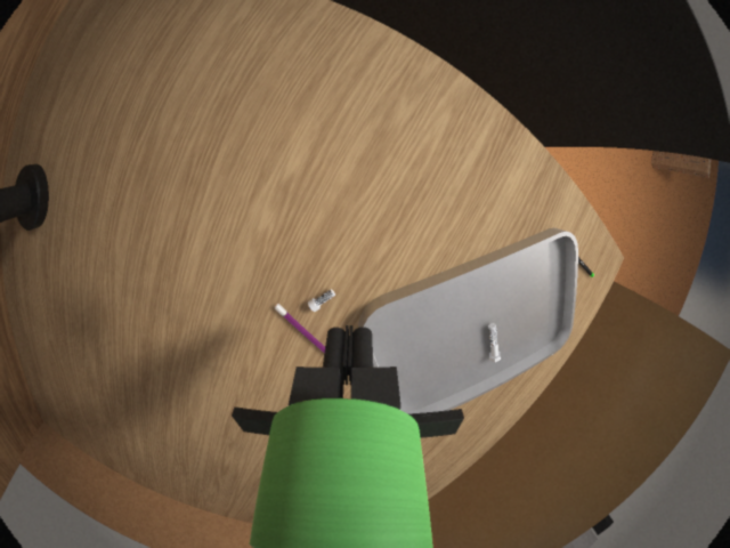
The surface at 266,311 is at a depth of 11 inches.
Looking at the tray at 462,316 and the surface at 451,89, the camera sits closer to the surface at 451,89.
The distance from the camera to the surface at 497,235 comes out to 11 inches.
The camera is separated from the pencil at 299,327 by 11 inches.
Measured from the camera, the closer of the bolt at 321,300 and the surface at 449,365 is the bolt at 321,300.
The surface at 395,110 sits 9 inches from the camera.
